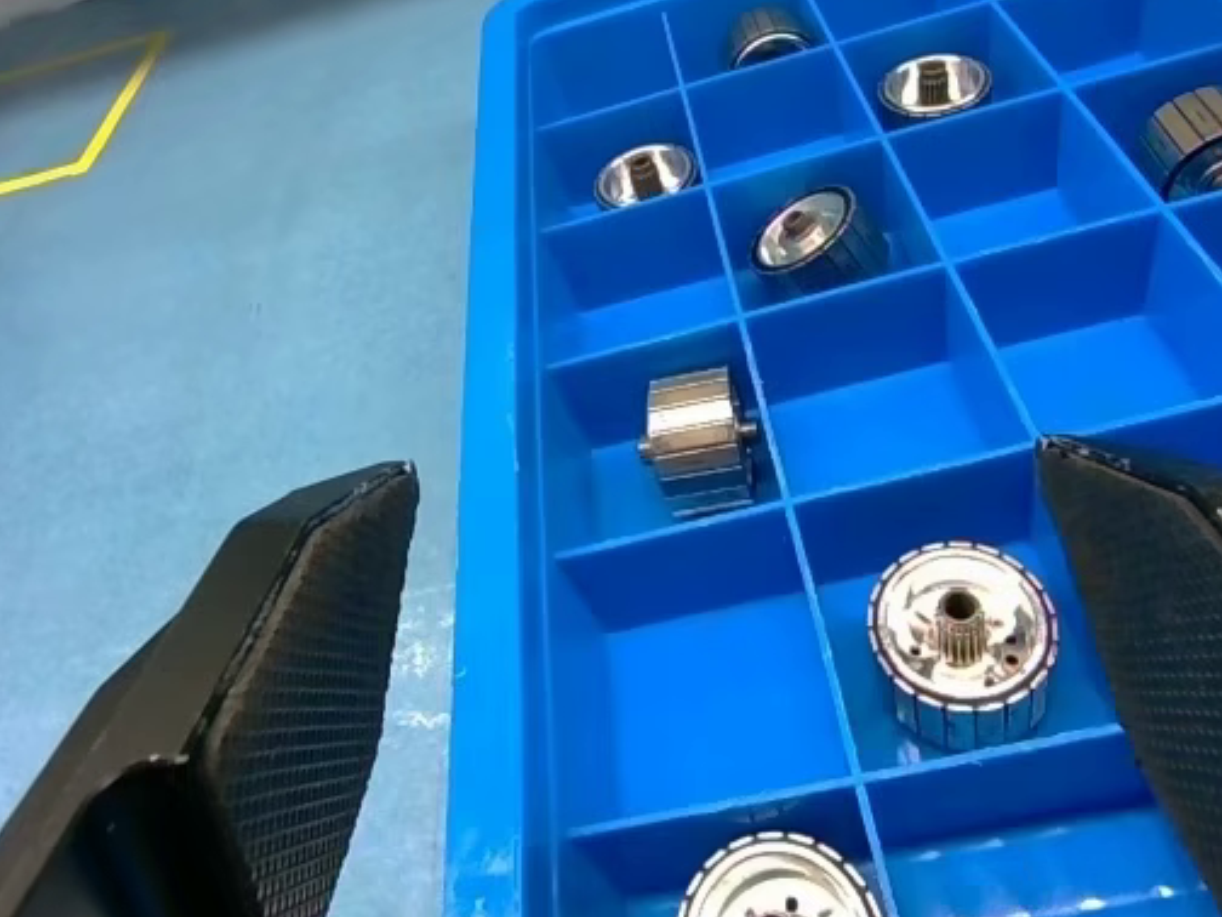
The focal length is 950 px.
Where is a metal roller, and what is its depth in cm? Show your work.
Position in the image: (961, 619)
Opposite edges: (882, 665), (1056, 621)
Apparent span = sqrt((1056 - 882)^2 + (665 - 621)^2) = 179 px
Actual span ≈ 3.3 cm
Depth = focal length * actual span / apparent span = 950 * 3.3 / 179 = 17.5 cm
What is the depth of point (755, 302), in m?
0.27
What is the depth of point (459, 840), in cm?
14.4
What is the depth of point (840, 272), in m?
0.25
